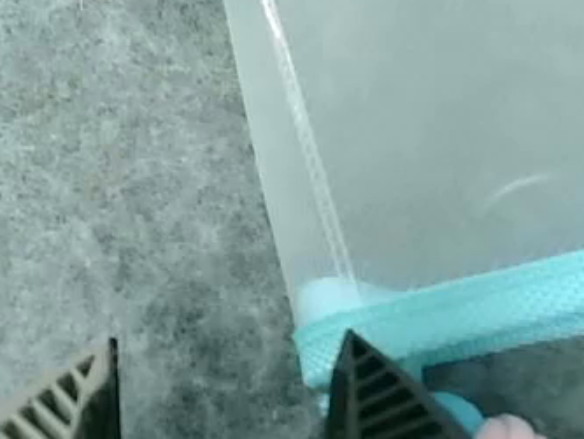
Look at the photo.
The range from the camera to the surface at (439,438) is 102 mm.
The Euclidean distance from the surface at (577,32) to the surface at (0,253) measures 125 mm.
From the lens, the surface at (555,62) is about 168 mm away.
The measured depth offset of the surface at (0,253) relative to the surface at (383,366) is 32 mm.
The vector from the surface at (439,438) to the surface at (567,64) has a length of 95 mm.
